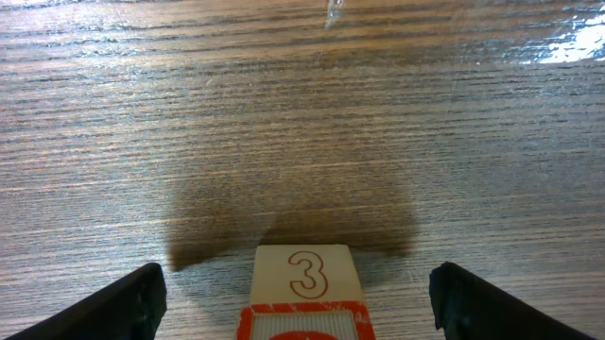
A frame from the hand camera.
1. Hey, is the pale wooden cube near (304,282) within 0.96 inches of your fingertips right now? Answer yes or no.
yes
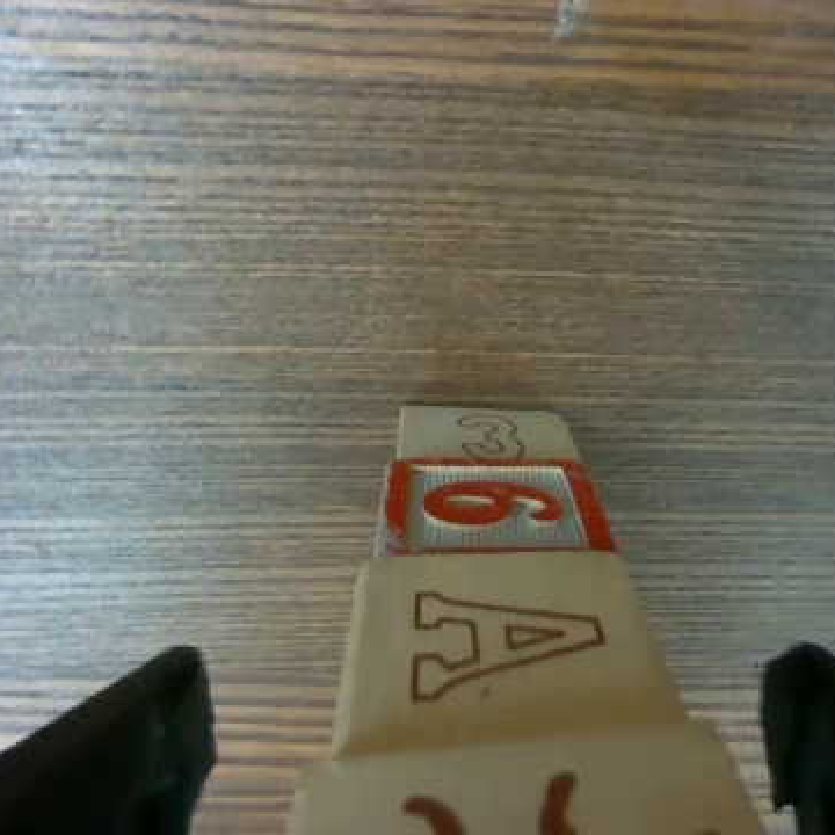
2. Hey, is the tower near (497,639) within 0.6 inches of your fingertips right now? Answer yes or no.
no
